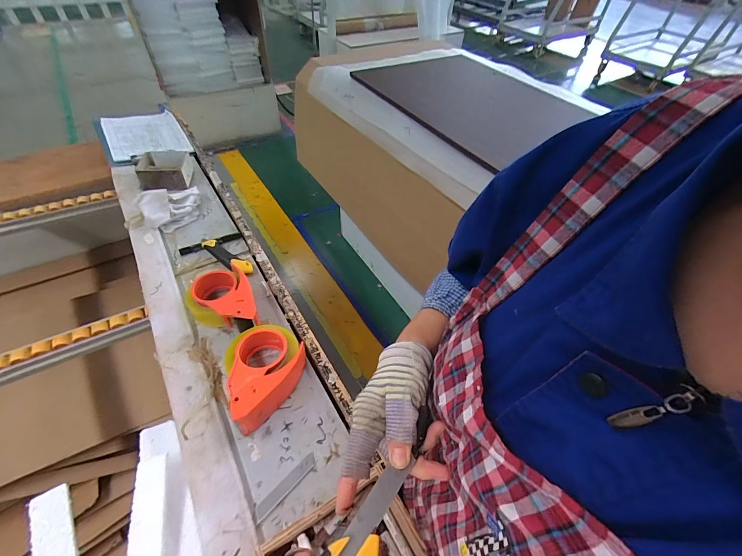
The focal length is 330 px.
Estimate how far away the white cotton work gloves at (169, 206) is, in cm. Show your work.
Endpoints: (137, 203), (201, 203)
Real span: about 15.4 cm
Span in the image = 201 - 137 = 64 px
Distance = focal length * real span / span in the image = 330 * 15.4 / 64 = 79.4 cm
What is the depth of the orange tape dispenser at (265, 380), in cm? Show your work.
Endpoints: (255, 326), (255, 430)
Real span: about 16.9 cm
Span in the image = 430 - 326 = 104 px
Distance = focal length * real span / span in the image = 330 * 16.9 / 104 = 53.6 cm
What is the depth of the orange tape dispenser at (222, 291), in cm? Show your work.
Endpoints: (185, 296), (254, 296)
Real span: about 12.7 cm
Span in the image = 254 - 185 = 69 px
Distance = focal length * real span / span in the image = 330 * 12.7 / 69 = 60.7 cm
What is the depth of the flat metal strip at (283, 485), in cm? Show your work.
Endpoints: (255, 517), (314, 457)
Real span: about 11.6 cm
Span in the image = sqrt((314 - 255)^2 + (517 - 457)^2) = 84 px
Distance = focal length * real span / span in the image = 330 * 11.6 / 84 = 45.6 cm
